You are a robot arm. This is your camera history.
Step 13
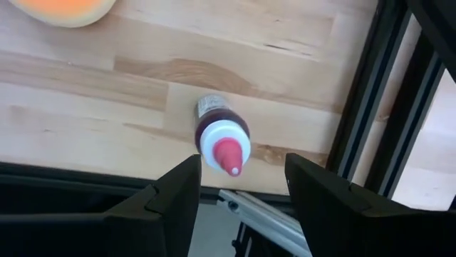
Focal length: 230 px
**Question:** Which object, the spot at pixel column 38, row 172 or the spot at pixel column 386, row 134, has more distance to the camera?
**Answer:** spot at pixel column 386, row 134

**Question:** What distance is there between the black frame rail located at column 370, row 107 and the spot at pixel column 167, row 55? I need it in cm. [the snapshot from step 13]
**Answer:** 19.8

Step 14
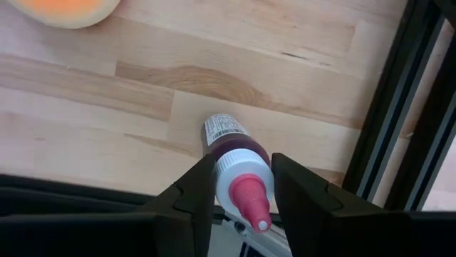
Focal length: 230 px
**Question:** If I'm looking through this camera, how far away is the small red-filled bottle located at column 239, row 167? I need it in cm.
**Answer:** 10.3

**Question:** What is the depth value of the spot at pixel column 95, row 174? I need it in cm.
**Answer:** 20.1

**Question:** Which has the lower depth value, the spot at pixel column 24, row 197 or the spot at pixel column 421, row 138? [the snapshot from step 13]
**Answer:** spot at pixel column 24, row 197

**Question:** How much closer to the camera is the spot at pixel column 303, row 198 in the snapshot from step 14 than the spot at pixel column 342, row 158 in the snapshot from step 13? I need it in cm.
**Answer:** 16.6

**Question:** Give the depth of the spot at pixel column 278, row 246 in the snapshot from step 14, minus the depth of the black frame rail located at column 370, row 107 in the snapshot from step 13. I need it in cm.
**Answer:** -3.1

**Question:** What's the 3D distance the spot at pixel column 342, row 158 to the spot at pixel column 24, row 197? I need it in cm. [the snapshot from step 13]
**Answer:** 30.8

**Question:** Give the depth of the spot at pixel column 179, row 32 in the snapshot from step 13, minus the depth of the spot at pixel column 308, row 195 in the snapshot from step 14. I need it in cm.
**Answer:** 13.1

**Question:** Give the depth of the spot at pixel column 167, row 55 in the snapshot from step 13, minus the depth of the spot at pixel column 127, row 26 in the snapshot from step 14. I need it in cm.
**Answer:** 2.7

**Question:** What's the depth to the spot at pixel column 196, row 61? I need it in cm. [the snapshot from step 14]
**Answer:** 19.1

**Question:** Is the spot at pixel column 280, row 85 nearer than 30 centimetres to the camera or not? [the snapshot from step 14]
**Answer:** Yes

